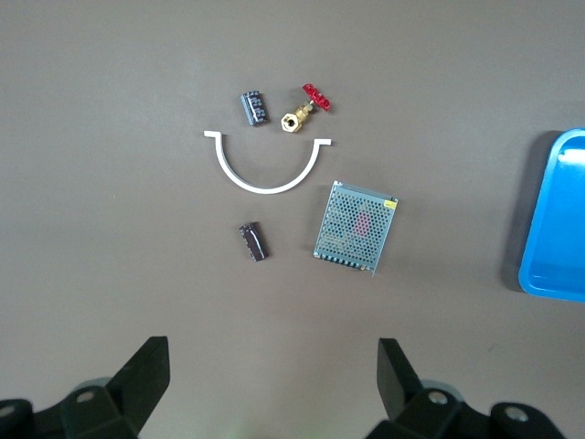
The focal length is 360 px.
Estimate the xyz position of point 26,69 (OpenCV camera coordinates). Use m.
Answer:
(-0.433, -0.247, 0.567)

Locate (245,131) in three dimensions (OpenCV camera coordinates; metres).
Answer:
(-0.080, -0.148, 0.570)

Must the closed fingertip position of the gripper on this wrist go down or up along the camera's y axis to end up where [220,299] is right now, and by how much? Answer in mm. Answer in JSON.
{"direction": "down", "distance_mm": 72}

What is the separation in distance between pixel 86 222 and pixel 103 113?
188 mm

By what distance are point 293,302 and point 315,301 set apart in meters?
0.04

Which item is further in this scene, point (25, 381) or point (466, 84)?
point (25, 381)

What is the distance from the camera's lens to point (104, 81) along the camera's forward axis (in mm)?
565

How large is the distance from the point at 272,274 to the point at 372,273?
17.0cm

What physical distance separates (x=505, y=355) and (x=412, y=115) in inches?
17.67

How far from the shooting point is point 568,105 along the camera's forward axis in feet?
1.77

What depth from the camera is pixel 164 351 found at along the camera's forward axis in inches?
5.71

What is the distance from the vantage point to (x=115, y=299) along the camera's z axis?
0.64m

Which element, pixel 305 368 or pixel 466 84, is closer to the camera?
pixel 466 84

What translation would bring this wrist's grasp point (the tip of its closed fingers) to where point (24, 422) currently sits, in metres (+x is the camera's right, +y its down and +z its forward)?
(-0.064, -0.008, -0.068)

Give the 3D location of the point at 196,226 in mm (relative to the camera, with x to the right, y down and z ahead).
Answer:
(-168, 5, 603)

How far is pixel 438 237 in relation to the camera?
58.8cm

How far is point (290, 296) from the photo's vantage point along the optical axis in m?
0.62

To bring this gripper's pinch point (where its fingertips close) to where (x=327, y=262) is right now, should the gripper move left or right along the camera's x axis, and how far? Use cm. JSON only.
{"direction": "right", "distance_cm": 6.5}

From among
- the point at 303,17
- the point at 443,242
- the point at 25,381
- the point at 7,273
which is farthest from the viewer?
the point at 25,381

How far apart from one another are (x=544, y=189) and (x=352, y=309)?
354 millimetres

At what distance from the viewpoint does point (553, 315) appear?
603mm

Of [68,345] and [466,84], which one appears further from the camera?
[68,345]

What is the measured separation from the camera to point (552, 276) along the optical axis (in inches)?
23.04

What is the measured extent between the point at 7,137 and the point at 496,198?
815 mm

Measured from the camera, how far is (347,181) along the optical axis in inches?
22.72

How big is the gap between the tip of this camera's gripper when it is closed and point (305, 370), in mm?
524

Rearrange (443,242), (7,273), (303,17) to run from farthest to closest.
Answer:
(7,273), (443,242), (303,17)
